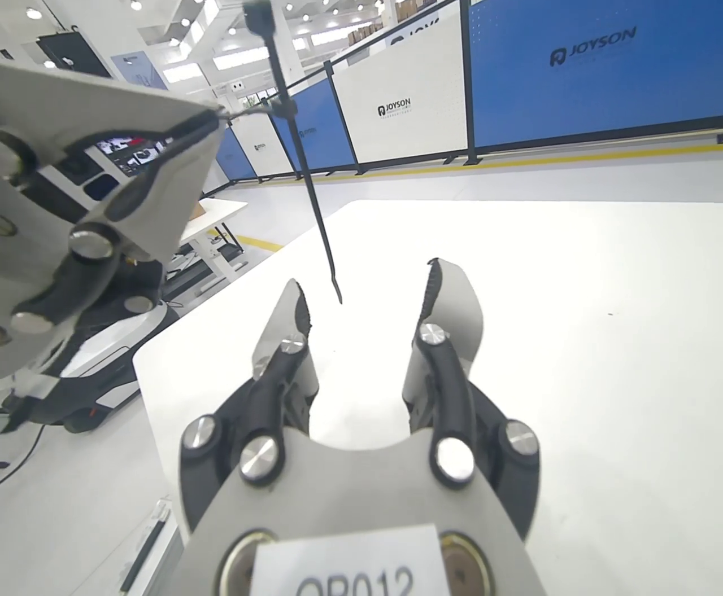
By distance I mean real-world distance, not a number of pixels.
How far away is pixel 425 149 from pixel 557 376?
8.777ft

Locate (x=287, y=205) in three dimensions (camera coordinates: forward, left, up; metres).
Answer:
(2.910, 0.902, 0.915)

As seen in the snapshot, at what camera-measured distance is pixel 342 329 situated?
0.33 meters

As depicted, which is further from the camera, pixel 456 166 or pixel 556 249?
pixel 456 166

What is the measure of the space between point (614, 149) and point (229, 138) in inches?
189.38

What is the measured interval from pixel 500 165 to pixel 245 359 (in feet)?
7.61

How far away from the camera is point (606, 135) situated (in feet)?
5.65

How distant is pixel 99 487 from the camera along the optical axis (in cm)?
100.4

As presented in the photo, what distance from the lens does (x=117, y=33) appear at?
11.239 ft

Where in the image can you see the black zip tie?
(304, 169)

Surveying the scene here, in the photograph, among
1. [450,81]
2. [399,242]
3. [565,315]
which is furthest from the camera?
[450,81]

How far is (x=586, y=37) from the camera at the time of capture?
149.5 cm

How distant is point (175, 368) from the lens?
36.0 cm

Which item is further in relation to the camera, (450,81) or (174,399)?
(450,81)

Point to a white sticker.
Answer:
(349, 564)

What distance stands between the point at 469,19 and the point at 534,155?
40.87 inches

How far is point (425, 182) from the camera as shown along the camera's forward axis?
222.4 centimetres

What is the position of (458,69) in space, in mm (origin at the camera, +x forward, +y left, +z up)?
(1934, -704, 1636)

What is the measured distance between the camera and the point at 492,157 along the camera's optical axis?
85.83 inches
